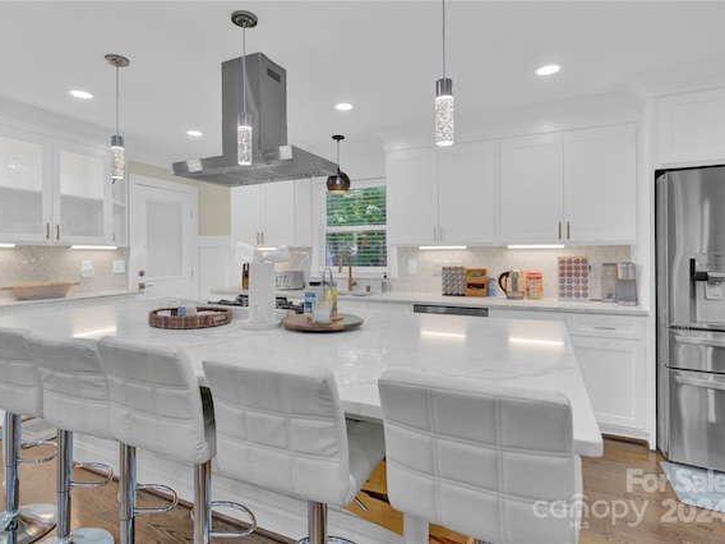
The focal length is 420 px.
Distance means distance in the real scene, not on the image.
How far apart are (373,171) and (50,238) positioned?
308 cm

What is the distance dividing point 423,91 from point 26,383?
293 cm

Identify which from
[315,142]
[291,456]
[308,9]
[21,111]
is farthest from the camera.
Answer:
[315,142]

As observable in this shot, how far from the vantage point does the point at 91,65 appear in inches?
104

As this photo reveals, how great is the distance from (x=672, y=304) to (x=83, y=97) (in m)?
4.44

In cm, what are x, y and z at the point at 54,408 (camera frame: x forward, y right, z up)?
(146, -110, -48)

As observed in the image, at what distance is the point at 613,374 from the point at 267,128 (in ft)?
9.46

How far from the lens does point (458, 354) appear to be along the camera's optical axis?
150 cm

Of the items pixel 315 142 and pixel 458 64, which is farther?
pixel 315 142

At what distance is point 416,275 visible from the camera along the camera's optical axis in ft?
14.0

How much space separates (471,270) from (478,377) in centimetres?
279

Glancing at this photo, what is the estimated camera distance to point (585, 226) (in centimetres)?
340

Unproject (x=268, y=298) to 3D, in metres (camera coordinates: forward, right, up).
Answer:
(2.07, -0.47, -0.13)

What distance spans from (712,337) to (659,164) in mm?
1172

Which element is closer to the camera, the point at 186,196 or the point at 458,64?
the point at 458,64

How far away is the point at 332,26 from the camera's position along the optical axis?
2254 millimetres

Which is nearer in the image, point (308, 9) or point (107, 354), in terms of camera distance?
point (107, 354)

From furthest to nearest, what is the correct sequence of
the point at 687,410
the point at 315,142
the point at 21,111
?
the point at 315,142
the point at 21,111
the point at 687,410

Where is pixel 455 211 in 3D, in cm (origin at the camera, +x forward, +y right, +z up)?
(381, 83, 55)

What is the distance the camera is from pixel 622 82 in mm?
3019

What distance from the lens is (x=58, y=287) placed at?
359cm

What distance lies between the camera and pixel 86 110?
3.44 metres

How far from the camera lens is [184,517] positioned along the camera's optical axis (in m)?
2.10
